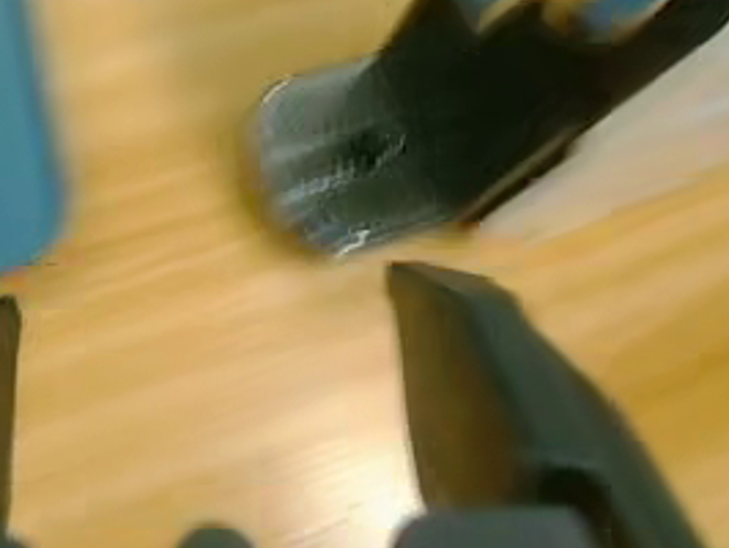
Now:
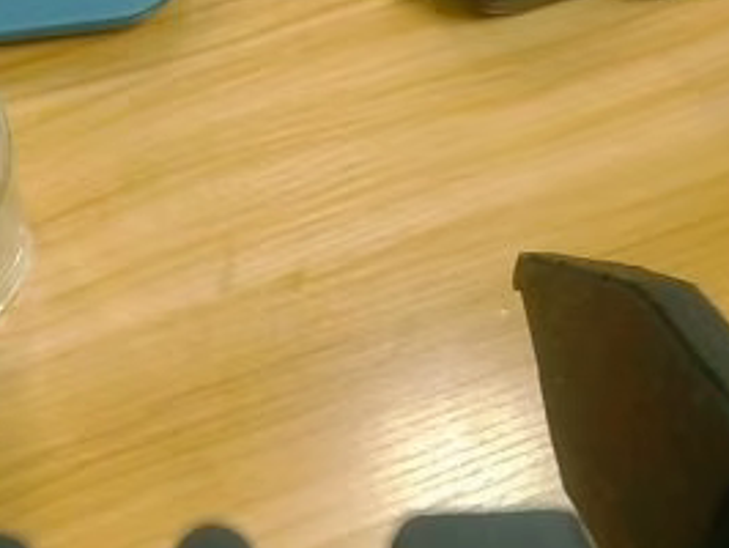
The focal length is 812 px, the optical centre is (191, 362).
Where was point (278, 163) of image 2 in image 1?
[138, 389]
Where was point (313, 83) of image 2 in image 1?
[171, 317]
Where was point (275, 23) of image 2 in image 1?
[138, 263]
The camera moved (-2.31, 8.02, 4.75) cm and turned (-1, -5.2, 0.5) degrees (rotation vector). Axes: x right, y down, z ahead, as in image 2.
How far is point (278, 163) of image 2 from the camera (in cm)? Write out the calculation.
Match in image 1: (138, 389)
Lens distortion: small
With the camera's turn undone = (138, 389) rotated by (1, 5.2, -0.5) degrees = (212, 375)
Shift in y = 375 - 163 = 212 px
Pixels from centre = 375 - 362 = 13 px
Depth = (focal length × move down - pixels from centre × move ahead) / shift = (812 × 8.02 - 13 × 4.75) / 212 = (6512.24 - 61.75) / 212 = 6450.49 / 212 = 30.4 cm
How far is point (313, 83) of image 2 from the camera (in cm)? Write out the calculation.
Match in image 1: (171, 317)
Lens distortion: small
With the camera's turn undone = (171, 317) rotated by (1, 5.2, -0.5) degrees = (244, 303)
Shift in y = 303 - 83 = 220 px
Pixels from centre = 303 - 362 = -59 px
Depth = (focal length × move down - pixels from centre × move ahead) / shift = (812 × 8.02 - (-59) × 4.75) / 220 = (6512.24 - (-280.25)) / 220 = 6792.49 / 220 = 30.9 cm
